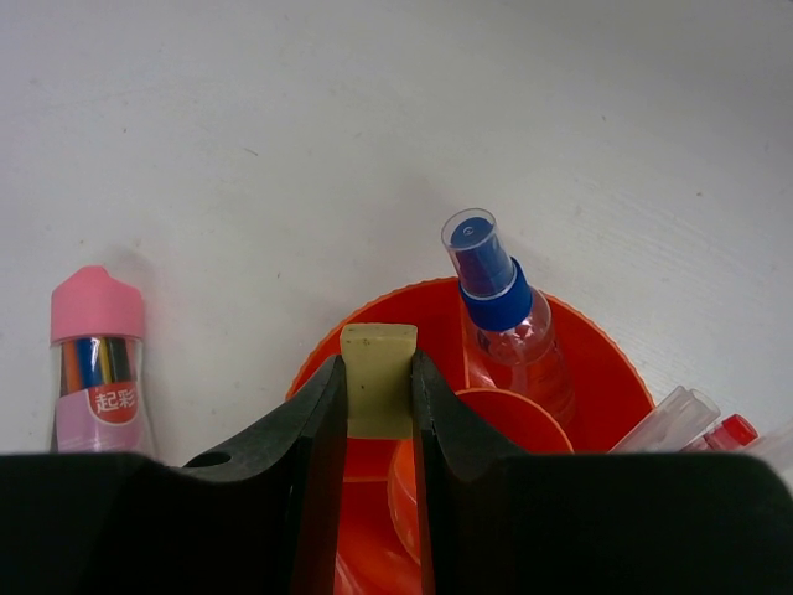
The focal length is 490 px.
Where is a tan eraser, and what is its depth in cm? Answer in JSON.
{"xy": [378, 352], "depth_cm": 13.4}
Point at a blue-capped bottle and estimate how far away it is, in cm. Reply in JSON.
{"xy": [511, 322], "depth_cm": 16.5}
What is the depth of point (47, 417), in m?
0.27
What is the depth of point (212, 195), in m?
0.29
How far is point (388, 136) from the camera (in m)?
0.30
